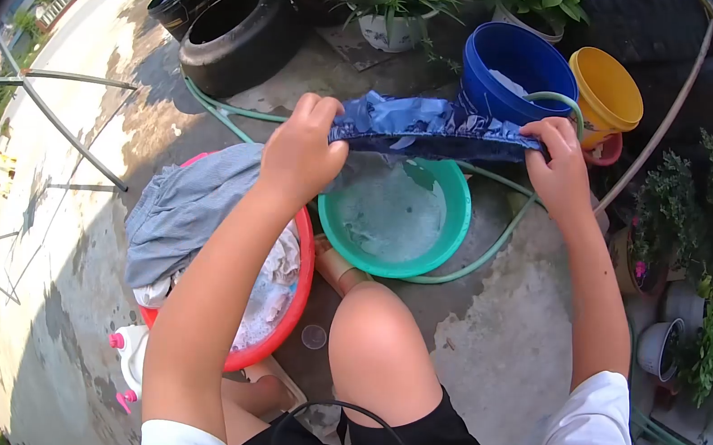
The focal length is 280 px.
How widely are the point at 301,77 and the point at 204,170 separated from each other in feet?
1.71

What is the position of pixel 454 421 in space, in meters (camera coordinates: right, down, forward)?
(0.133, 0.271, 0.289)

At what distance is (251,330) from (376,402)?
467mm

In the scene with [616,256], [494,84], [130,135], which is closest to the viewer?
[494,84]

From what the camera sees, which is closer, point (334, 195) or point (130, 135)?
point (334, 195)

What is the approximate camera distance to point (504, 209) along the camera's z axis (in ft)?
2.55

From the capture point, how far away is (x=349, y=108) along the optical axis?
54.5cm

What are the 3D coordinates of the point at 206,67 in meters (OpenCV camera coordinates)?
(-0.545, -0.567, 0.782)

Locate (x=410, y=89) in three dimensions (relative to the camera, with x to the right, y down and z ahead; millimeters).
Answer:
(183, -458, 863)

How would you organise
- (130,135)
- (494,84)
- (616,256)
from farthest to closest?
1. (130,135)
2. (616,256)
3. (494,84)

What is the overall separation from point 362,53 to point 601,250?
0.98m

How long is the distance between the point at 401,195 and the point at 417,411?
0.56m

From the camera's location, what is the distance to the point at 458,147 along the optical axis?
13.06 inches

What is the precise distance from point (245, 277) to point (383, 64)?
927mm

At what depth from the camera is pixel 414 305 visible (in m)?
0.73

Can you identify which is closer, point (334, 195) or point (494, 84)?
point (494, 84)

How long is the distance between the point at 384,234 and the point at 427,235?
11.7 centimetres

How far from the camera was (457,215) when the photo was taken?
0.67 meters

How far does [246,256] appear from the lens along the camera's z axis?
0.760 feet

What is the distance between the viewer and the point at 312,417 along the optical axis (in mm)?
650

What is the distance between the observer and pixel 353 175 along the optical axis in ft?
2.43

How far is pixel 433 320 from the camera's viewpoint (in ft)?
2.33
